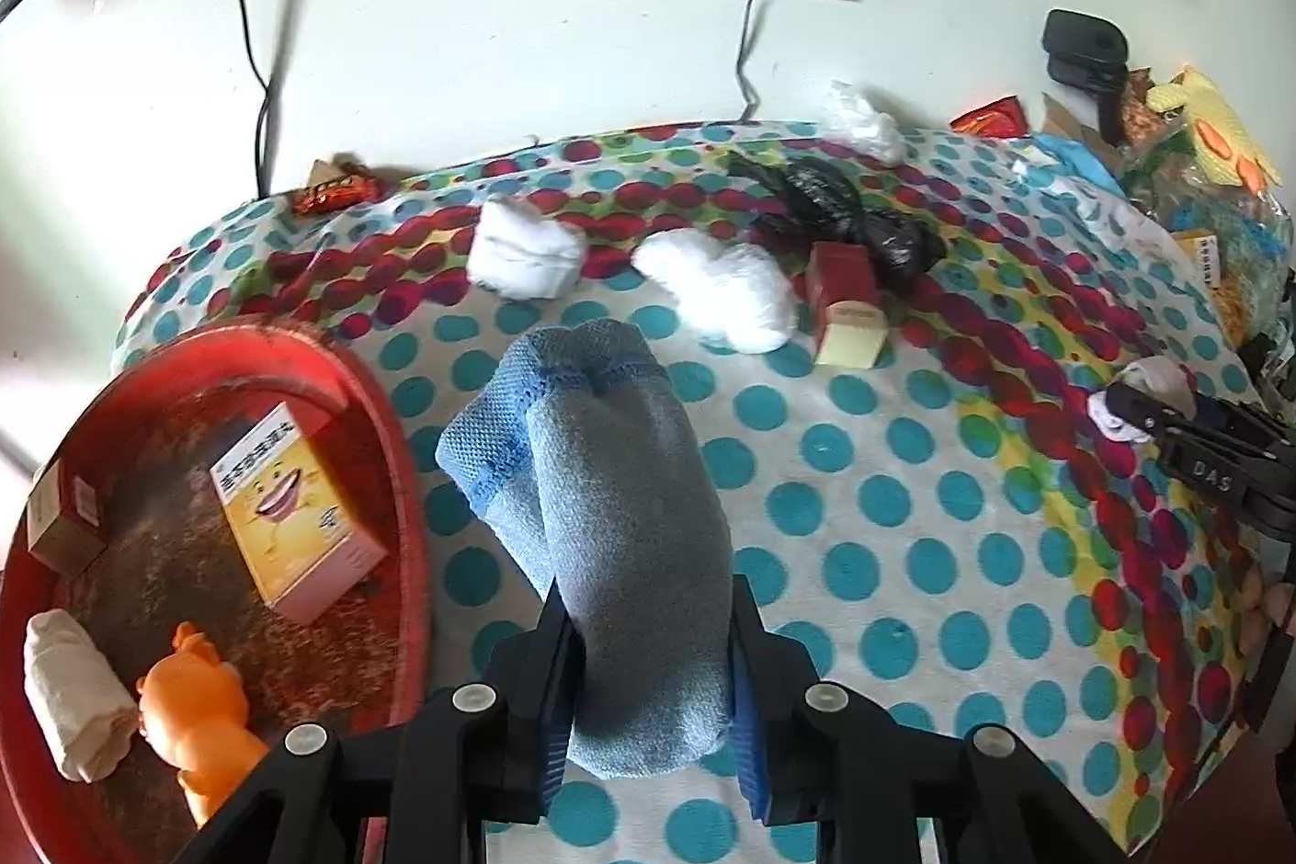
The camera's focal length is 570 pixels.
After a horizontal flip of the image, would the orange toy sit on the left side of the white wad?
No.
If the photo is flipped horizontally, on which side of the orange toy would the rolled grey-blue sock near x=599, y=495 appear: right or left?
Left.
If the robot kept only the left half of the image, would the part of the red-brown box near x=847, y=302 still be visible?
No.
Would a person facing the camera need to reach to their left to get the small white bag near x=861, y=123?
Yes.
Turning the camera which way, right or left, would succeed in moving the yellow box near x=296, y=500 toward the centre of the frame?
Left.
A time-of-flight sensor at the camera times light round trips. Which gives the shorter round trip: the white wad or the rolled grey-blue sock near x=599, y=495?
The rolled grey-blue sock.
